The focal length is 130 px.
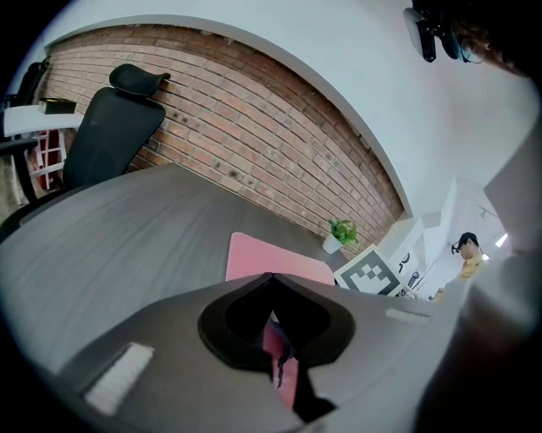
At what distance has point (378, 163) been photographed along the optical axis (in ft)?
2.375

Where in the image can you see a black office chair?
[111, 127]

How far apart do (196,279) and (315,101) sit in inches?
33.07

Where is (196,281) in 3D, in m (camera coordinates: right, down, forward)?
(-0.132, 0.118, 0.183)

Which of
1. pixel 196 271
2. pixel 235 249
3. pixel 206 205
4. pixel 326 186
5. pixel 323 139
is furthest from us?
pixel 326 186

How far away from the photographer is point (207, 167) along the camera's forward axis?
1.884ft

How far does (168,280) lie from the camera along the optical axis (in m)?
0.153

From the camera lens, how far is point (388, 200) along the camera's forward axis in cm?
88.5

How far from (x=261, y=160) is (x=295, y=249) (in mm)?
450

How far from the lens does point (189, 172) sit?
538 mm

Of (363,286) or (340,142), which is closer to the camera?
(363,286)

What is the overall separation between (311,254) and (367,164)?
71.1 centimetres

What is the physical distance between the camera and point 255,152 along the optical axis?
589mm

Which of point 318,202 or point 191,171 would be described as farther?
point 318,202

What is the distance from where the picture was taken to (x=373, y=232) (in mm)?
1015

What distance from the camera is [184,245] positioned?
0.226m

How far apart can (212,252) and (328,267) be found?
48.6cm

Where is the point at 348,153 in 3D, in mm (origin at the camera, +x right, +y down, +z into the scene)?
(454, -356, 663)
